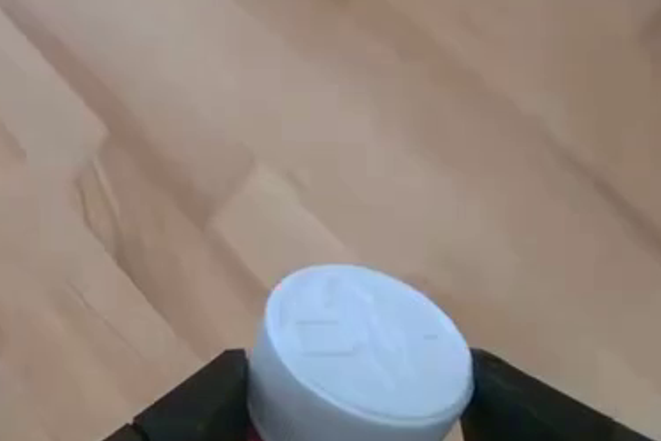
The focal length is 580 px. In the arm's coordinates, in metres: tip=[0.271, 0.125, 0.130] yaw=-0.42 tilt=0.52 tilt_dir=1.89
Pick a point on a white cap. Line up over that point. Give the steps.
White cap: at (364, 358)
Spot straight below the gripper: (360, 370)
Gap right in the image ≈ 0.005 m
Gap up in the image ≈ 0.004 m
Image right, in the arm's axes = (cos(yaw), sin(yaw)) = (cos(-0.42), sin(-0.42)) = (0.913, -0.408)
Image up, in the arm's axes = (-sin(yaw), cos(yaw)) = (0.408, 0.913)
Move = gap right × image right + gap up × image up = 0.005 × (0.913, -0.408) + 0.004 × (0.408, 0.913) = (0.006, 0.002) m
Goal = tip + move = (0.271, 0.125) + (0.006, 0.002) = (0.277, 0.127) m
Distance to move = √(0.006² + 0.002²) = 0.006 m
Lined up before the move (within 0.02 m)? 0.006 < 0.02, so yes
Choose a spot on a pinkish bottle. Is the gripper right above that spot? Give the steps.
Pinkish bottle: at (355, 395)
Spot straight below the gripper: (360, 370)
Gap right in the image ≈ 0.005 m
Gap up in the image ≈ 0.000 m
Image right, in the arm's axes = (cos(yaw), sin(yaw)) = (cos(-0.42), sin(-0.42)) = (0.913, -0.408)
Image up, in the arm's axes = (-sin(yaw), cos(yaw)) = (0.408, 0.913)
Move = gap right × image right + gap up × image up = 0.005 × (0.913, -0.408) + 0.000 × (0.408, 0.913) = (0.005, -0.002) m
Goal = tip + move = (0.271, 0.125) + (0.005, -0.002) = (0.276, 0.123) m
Distance to move = √(0.005² + (-0.002)²) = 0.005 m
Lined up (within 0.02 m)? 0.005 < 0.02, so yes
